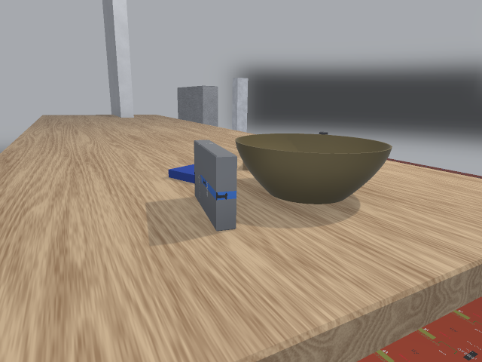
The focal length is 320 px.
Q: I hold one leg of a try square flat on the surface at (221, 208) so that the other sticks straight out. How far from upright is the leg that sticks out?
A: approximately 90°
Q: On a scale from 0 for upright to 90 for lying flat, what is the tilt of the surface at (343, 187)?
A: approximately 38°
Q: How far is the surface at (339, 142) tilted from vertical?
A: approximately 17°
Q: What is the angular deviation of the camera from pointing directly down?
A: approximately 76°
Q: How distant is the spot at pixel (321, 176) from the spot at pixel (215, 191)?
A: approximately 0.093 meters
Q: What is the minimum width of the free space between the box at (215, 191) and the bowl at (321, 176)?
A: approximately 0.025 meters
